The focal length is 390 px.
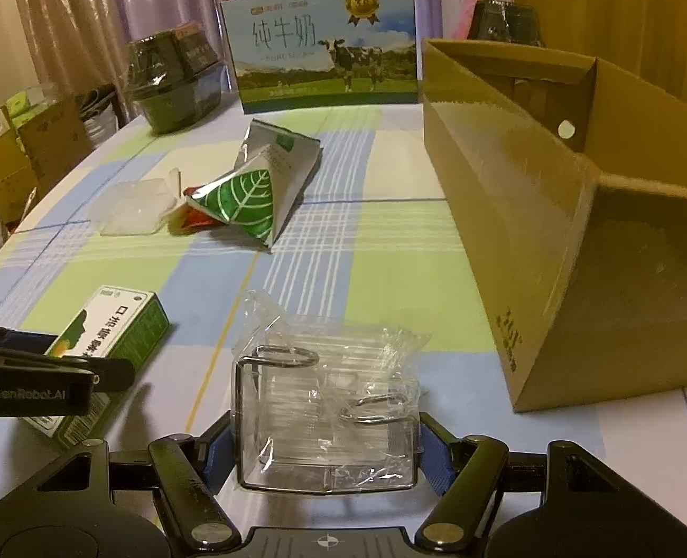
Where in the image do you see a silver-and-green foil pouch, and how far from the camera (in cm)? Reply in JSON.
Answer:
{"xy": [260, 197], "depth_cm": 32.0}

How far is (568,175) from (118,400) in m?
0.257

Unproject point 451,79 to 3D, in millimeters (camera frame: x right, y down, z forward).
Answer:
(77, -143, 250)

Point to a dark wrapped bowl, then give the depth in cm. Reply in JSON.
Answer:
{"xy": [175, 83], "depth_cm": 51.7}

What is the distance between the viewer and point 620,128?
32.6 cm

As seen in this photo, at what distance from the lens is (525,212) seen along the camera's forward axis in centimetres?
15.9

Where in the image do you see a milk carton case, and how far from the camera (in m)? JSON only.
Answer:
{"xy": [325, 44], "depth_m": 0.504}

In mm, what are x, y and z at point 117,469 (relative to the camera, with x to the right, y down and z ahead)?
(-52, 42, 72)

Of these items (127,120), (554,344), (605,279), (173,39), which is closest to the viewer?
(605,279)

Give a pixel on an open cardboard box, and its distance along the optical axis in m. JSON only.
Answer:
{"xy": [565, 255], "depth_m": 0.125}

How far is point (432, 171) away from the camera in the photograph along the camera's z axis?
0.389 m

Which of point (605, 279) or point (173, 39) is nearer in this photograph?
point (605, 279)

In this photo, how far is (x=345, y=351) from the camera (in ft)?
0.459

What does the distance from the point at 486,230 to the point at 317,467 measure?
0.553ft

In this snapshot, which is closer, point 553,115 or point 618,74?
point 618,74

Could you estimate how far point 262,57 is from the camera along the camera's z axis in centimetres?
52.2

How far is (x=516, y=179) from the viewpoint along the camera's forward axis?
0.164 m

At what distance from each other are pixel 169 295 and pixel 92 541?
0.256 meters

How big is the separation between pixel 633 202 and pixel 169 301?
0.285 meters

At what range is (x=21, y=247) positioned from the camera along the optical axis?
15.16 inches

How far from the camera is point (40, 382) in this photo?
116 millimetres
